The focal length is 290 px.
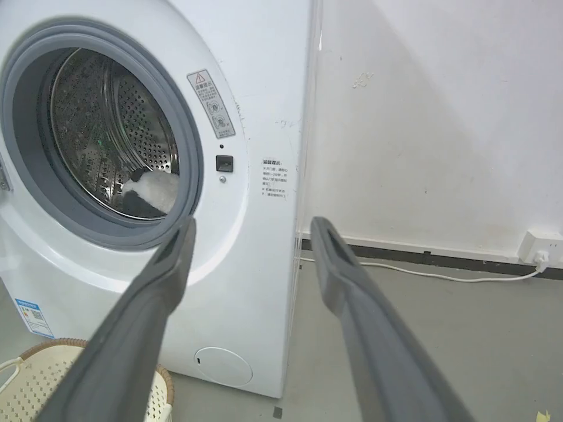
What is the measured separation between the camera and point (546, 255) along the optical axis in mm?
865

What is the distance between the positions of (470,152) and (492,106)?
119 mm

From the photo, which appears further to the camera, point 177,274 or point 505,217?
point 505,217

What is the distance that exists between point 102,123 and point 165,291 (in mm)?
603

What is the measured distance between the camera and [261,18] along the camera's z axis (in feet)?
0.899

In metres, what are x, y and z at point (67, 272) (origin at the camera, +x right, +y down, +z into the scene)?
(-0.398, 0.115, 0.485)

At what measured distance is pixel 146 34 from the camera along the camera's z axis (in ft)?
1.015

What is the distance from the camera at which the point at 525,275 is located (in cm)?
92.1

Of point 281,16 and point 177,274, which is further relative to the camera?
point 281,16

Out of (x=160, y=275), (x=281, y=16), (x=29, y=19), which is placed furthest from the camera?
(x=29, y=19)

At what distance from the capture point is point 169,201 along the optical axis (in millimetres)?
585

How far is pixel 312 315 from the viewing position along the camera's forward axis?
0.770 metres

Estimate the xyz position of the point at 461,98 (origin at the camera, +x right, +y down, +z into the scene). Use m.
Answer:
(0.448, -0.283, 0.761)

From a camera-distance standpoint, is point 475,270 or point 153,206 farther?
point 475,270

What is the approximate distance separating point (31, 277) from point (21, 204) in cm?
16.0

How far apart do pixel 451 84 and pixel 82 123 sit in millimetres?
852

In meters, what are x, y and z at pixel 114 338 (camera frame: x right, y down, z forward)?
(-0.038, 0.029, 0.060)

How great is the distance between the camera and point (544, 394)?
2.014 ft

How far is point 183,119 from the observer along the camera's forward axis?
1.132 ft

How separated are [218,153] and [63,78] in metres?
0.332

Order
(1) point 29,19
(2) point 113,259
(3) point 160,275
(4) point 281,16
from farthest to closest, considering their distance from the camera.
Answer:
1. (2) point 113,259
2. (1) point 29,19
3. (4) point 281,16
4. (3) point 160,275

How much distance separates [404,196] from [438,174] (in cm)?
10.4

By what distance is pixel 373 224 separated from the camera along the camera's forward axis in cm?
94.1
